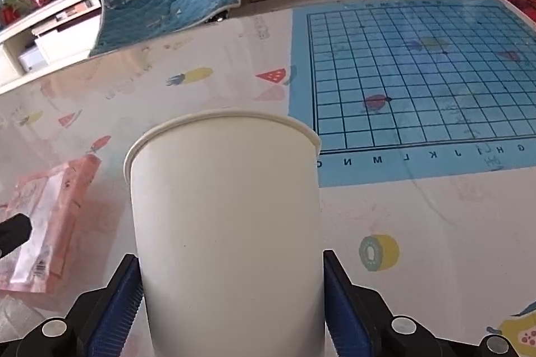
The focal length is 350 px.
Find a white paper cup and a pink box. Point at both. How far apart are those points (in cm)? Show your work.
White paper cup: at (225, 199), depth ≈ 9.2 cm
Pink box: at (50, 196), depth ≈ 27.9 cm
Gap across the image ≈ 15.9 cm
Depth gap = 27.9 - 9.2 = 18.7 cm
Total distance = sqrt(gap across the image^2 + depth gap^2) = sqrt(15.9^2 + 18.7^2) = 24.5 cm
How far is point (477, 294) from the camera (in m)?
0.154
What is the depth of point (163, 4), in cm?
105.1
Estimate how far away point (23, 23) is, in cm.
166.5
